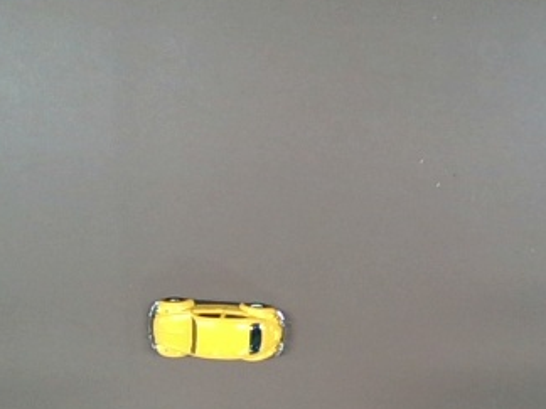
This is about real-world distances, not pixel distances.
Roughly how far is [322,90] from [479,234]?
0.17 metres

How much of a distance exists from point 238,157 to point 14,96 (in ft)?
0.61

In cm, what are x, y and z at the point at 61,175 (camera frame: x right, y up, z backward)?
(-17.2, 2.2, -54.9)

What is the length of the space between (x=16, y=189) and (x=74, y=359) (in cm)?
15.1

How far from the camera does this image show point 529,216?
0.53m

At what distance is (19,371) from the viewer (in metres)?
0.56

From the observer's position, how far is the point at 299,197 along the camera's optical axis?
54.0 centimetres

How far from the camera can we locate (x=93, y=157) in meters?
0.55

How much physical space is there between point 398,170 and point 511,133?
3.78 inches

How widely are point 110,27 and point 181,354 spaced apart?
26.8 centimetres

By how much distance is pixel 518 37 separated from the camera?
1.709 feet

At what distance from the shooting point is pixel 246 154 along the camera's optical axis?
0.54 metres

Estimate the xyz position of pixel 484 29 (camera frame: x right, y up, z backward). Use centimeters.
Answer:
(16.8, 13.8, -52.2)

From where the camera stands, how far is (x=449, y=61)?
1.723 ft

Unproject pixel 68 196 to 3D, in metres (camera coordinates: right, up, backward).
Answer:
(-0.168, 0.006, -0.550)

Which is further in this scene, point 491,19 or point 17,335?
point 17,335

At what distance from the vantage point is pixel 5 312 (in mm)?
559

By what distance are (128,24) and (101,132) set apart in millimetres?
87

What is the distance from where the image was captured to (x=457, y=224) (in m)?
0.53
